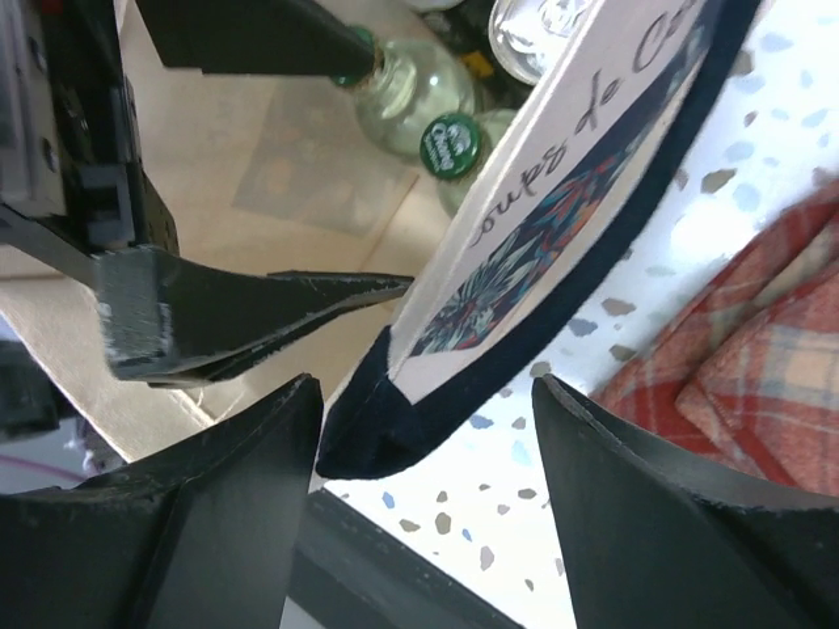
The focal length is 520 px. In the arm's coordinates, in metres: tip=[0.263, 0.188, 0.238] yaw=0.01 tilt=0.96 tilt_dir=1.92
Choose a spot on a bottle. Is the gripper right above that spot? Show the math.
Bottle: at (414, 81)
Where the gripper would land: (425, 384)
Error right in the image ≈ -0.048 m
Error up in the image ≈ 0.134 m
Image right, in the arm's axes = (cos(yaw), sin(yaw)) = (cos(0.01), sin(0.01)) = (1.000, 0.010)
Image up, in the arm's axes = (-sin(yaw), cos(yaw)) = (-0.010, 1.000)
Move = error right × image right + error up × image up = -0.048 × (1.000, 0.010) + 0.134 × (-0.010, 1.000) = (-0.049, 0.134) m
Goal = tip + move = (0.263, 0.188) + (-0.049, 0.134) = (0.214, 0.322) m
Length of the move = √((-0.049)² + 0.134²) = 0.143 m
Lined up (within 0.02 m)? 0.143 ≥ 0.02, so no
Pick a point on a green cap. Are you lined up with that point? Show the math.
Green cap: at (450, 147)
Where the gripper would land: (425, 384)
Error right in the image ≈ -0.015 m (as if seen from straight overhead; perspective puts the point's pixel right of the landing spot)
Error up in the image ≈ 0.088 m
Image right, in the arm's axes = (cos(yaw), sin(yaw)) = (cos(0.01), sin(0.01)) = (1.000, 0.010)
Image up, in the arm's axes = (-sin(yaw), cos(yaw)) = (-0.010, 1.000)
Move = error right × image right + error up × image up = -0.015 × (1.000, 0.010) + 0.088 × (-0.010, 1.000) = (-0.016, 0.088) m
Goal = tip + move = (0.263, 0.188) + (-0.016, 0.088) = (0.247, 0.276) m
Length of the move = √((-0.016)² + 0.088²) = 0.089 m
Lined up (within 0.02 m)? 0.089 ≥ 0.02, so no
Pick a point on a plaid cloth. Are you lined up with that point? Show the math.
Plaid cloth: at (736, 383)
Where the gripper would land: (425, 384)
Error right in the image ≈ 0.096 m
Error up in the image ≈ -0.015 m
Image right, in the arm's axes = (cos(yaw), sin(yaw)) = (cos(0.01), sin(0.01)) = (1.000, 0.010)
Image up, in the arm's axes = (-sin(yaw), cos(yaw)) = (-0.010, 1.000)
Move = error right × image right + error up × image up = 0.096 × (1.000, 0.010) + (-0.015) × (-0.010, 1.000) = (0.096, -0.014) m
Goal = tip + move = (0.263, 0.188) + (0.096, -0.014) = (0.359, 0.174) m
Length of the move = √(0.096² + (-0.014)²) = 0.097 m
Lined up (within 0.02 m)? 0.097 ≥ 0.02, so no
